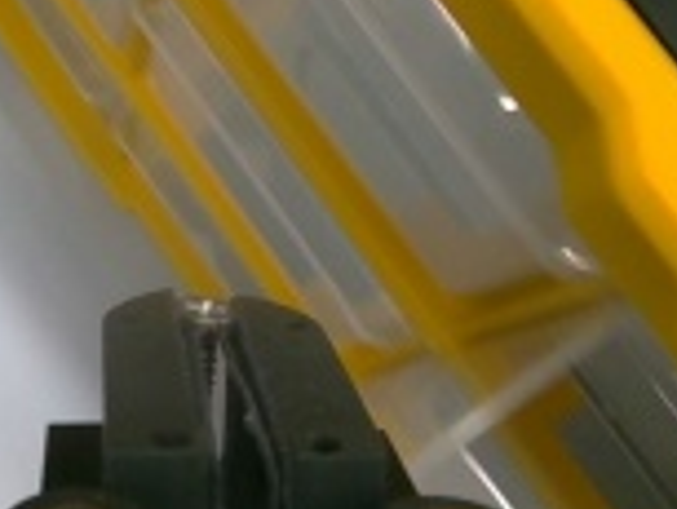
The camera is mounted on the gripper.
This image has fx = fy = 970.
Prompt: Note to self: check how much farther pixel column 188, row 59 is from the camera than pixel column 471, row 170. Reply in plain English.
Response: Around 6.6 cm deeper.

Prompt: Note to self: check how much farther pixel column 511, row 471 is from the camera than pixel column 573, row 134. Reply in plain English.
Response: Around 9.5 cm deeper.

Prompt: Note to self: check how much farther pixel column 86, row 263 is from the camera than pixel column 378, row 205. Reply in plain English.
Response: Around 19.7 cm deeper.

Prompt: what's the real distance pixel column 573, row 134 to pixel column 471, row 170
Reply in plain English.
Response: Approximately 4.8 cm.

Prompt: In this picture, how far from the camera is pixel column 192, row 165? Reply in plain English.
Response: Looks like 32.5 cm.

